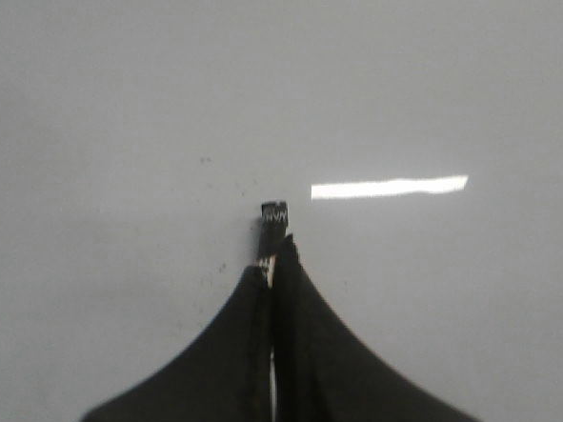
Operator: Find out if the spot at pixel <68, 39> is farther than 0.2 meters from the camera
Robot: yep
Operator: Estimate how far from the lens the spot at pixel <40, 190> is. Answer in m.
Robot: around 0.384 meters
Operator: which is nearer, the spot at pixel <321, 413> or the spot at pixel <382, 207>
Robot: the spot at pixel <321, 413>
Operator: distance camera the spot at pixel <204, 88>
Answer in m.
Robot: around 0.382 meters
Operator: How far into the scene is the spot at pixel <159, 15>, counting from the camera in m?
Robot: around 0.380 meters
